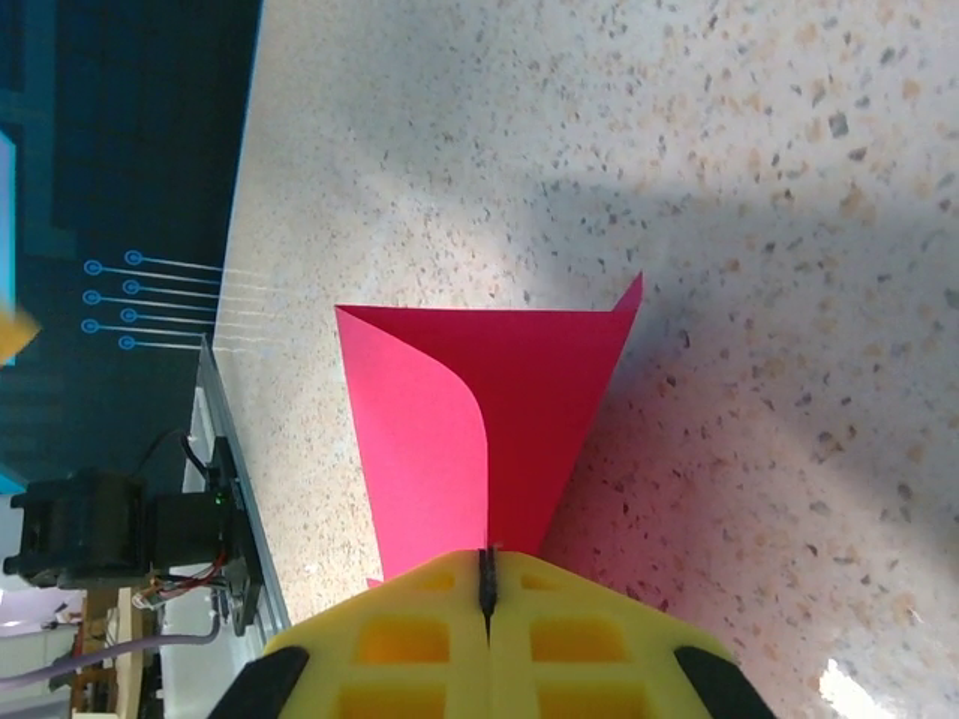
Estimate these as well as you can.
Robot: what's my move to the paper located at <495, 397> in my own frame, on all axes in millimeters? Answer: 1 right; 14 up; 36 forward
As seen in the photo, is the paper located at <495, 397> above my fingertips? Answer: yes
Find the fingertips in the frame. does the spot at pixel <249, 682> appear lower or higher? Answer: lower
